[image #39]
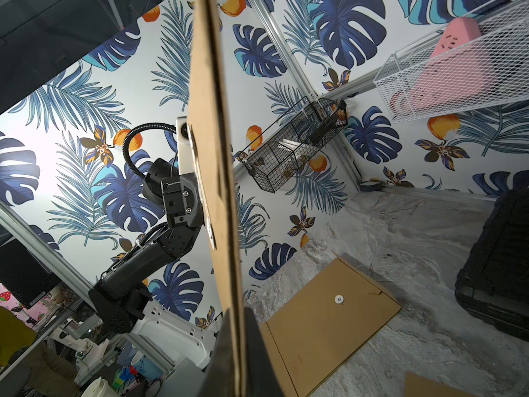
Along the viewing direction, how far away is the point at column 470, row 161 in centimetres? 64.3
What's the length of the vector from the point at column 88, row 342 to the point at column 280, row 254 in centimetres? 114.4
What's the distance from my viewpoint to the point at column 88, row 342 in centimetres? 111.3
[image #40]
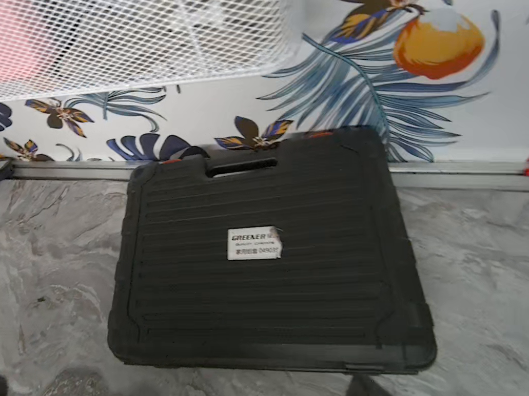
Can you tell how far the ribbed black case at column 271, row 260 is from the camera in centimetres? 44.1
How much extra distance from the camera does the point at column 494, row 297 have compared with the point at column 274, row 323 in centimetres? 6.9
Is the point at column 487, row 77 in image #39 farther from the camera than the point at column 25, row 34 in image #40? Yes
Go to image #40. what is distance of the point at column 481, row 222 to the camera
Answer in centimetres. 52.0
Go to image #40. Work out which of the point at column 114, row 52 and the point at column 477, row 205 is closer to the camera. point at column 114, row 52
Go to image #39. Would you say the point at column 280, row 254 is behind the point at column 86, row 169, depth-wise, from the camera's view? Yes
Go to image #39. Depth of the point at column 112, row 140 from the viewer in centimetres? 66.3
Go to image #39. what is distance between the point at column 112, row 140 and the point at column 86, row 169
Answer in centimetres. 11.7
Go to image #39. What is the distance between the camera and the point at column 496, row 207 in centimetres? 52.5
